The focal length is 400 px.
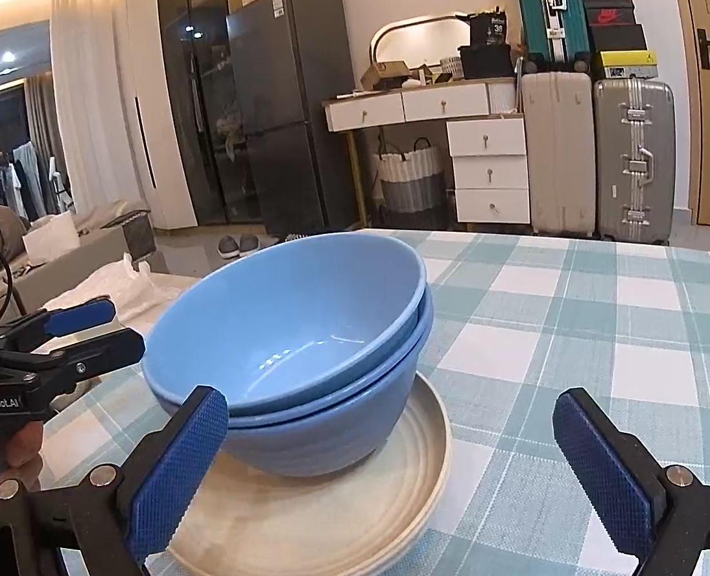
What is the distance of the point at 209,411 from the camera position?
0.324 feet

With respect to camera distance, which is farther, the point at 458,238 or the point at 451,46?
the point at 451,46

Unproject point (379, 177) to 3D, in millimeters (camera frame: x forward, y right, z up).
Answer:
(2224, 136, 636)

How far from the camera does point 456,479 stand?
245 mm

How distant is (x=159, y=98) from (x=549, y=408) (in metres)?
3.61

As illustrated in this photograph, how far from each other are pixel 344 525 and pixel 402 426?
83mm

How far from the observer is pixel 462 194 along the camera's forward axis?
197.4 cm

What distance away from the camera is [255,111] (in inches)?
92.98

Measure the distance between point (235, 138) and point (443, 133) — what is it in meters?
1.53

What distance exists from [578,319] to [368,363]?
1.036 feet

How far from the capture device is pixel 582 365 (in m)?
0.32

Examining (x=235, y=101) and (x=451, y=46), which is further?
(x=235, y=101)

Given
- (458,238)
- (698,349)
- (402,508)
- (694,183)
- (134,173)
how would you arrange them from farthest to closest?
(134,173) > (694,183) > (458,238) > (698,349) > (402,508)

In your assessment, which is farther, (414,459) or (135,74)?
(135,74)

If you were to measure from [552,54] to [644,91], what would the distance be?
455 millimetres

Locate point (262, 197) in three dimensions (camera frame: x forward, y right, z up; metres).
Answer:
(2.660, -0.643, 0.618)

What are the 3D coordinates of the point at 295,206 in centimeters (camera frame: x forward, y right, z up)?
(251.7, -38.9, 52.4)

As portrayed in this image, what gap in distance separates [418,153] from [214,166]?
1753 millimetres

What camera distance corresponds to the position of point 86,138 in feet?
9.16

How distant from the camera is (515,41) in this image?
5.422 ft

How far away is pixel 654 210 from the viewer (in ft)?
4.65

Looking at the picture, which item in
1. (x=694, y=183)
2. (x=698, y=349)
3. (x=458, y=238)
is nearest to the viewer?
(x=698, y=349)

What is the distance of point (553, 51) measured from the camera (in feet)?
4.61
